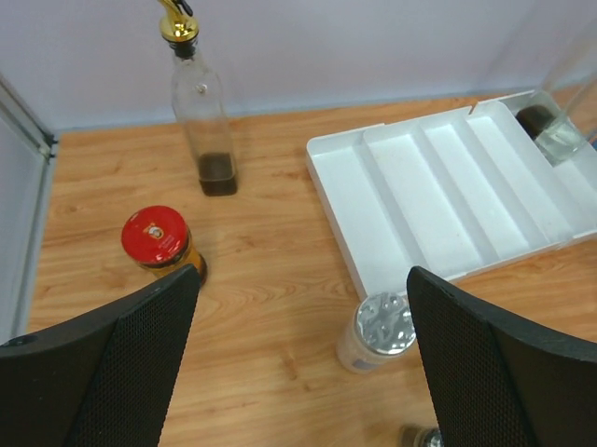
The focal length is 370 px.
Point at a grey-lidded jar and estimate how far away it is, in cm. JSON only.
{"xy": [378, 334], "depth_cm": 32.4}
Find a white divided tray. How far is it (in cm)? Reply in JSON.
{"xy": [451, 193], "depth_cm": 56.2}
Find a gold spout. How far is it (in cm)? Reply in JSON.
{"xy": [179, 27], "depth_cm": 33.1}
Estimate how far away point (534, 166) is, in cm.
59.2
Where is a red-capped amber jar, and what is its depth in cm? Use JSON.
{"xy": [156, 237], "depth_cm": 37.2}
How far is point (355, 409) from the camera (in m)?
0.43
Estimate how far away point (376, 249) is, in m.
0.52
